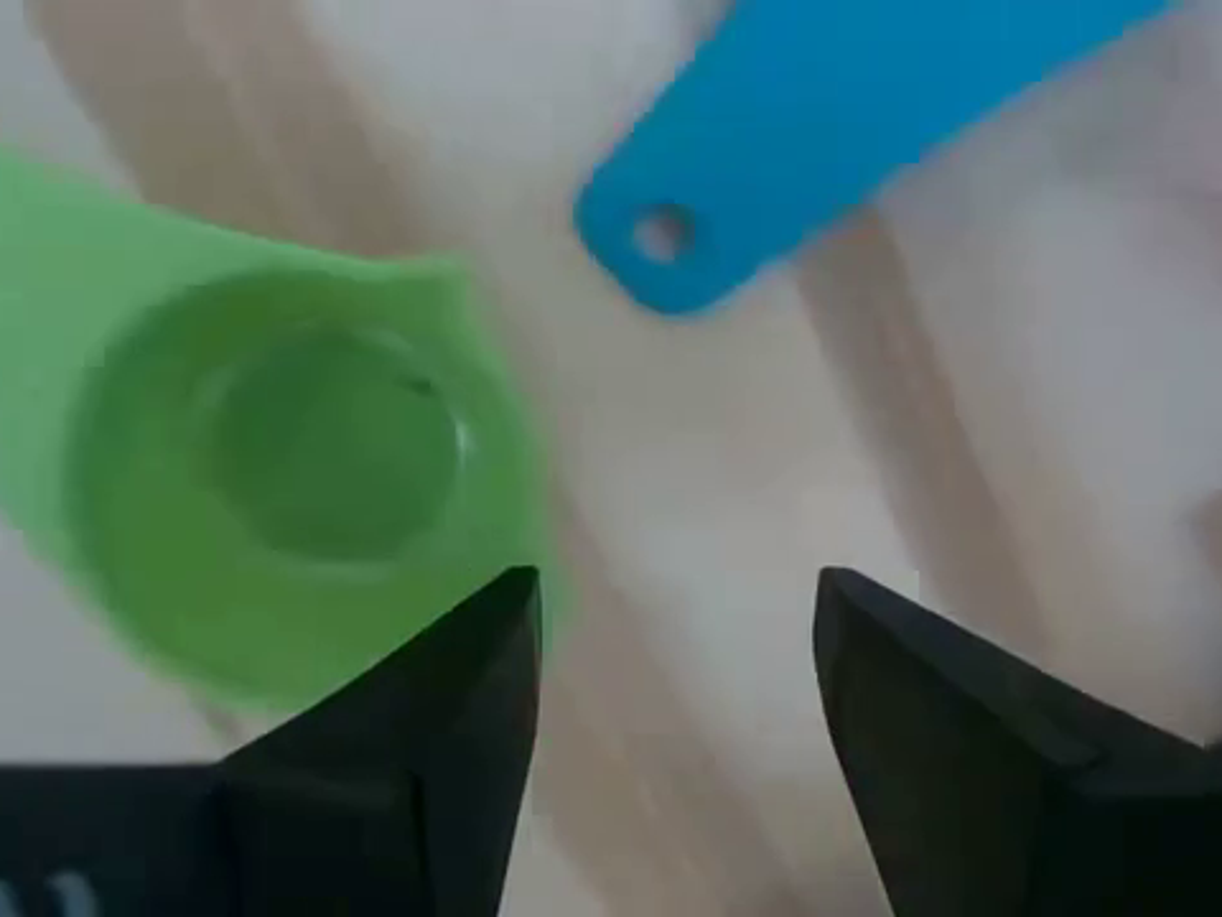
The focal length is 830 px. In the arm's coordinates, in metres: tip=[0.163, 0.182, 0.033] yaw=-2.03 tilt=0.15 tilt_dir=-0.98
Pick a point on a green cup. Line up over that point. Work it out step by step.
Green cup: at (301, 497)
Where the gripper would land: (648, 520)
Error right in the picture ≈ -0.058 m
Error up in the picture ≈ 0.007 m
Picture right, in the arm's axes = (cos(yaw), sin(yaw)) = (cos(-2.03), sin(-2.03)) = (-0.443, -0.896)
Picture up, in the arm's axes = (-sin(yaw), cos(yaw)) = (0.896, -0.443)
Move = error right × picture right + error up × picture up = -0.058 × (-0.443, -0.896) + 0.007 × (0.896, -0.443) = (0.032, 0.049) m
Goal = tip + move = (0.163, 0.182) + (0.032, 0.049) = (0.195, 0.231) m
Length of the move = √(0.032² + 0.049²) = 0.059 m
Lined up already (within 0.02 m)? 0.059 ≥ 0.02, so no
